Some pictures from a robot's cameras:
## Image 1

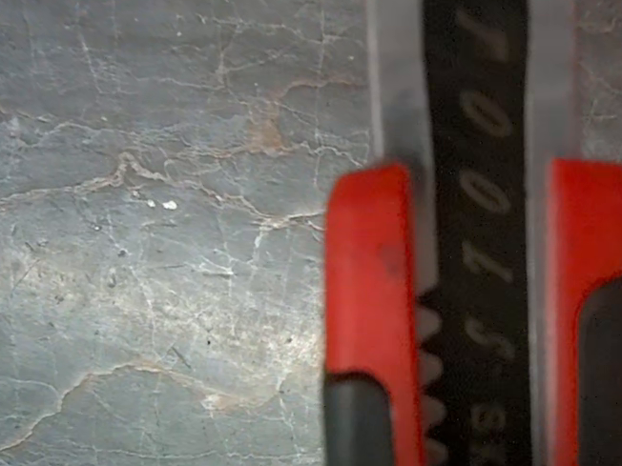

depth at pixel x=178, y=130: 23.6 cm
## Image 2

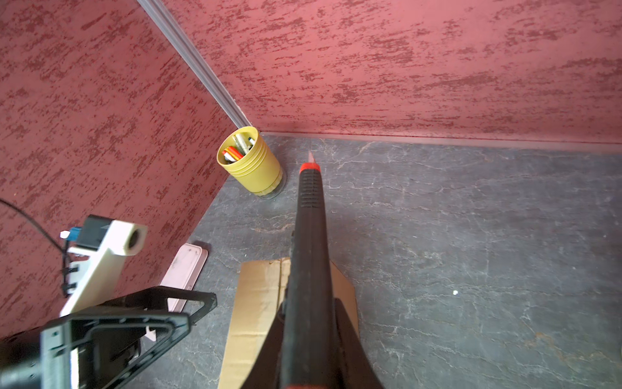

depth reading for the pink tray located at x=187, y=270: 55.4 cm
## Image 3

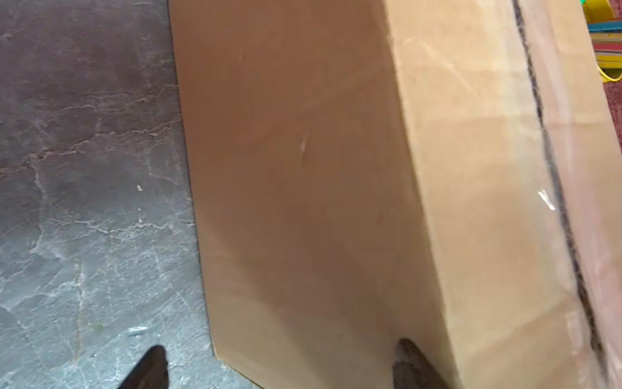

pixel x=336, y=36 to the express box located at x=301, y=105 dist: 2.5 cm
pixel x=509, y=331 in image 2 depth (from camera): 29.2 cm
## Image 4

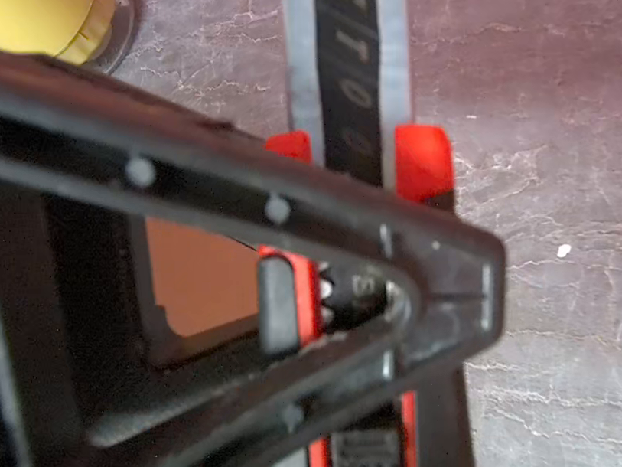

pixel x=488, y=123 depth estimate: 30.8 cm
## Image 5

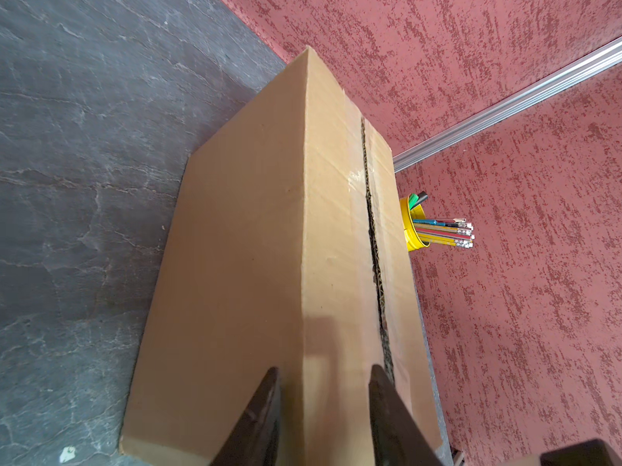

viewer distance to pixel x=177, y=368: 15.5 cm
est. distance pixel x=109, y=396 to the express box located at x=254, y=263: 14.4 cm
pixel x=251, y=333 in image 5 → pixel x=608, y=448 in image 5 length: 13.9 cm
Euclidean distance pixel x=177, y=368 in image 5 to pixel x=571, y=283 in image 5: 71.5 cm
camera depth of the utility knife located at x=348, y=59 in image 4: 8.0 cm
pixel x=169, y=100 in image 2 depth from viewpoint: 62.2 cm
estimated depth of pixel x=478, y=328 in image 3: 9.5 cm
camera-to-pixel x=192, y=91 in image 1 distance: 23.3 cm
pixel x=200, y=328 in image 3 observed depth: 22.0 cm
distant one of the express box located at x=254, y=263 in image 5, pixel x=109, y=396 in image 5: pixel x=109, y=396 in image 5
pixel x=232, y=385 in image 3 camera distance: 22.8 cm
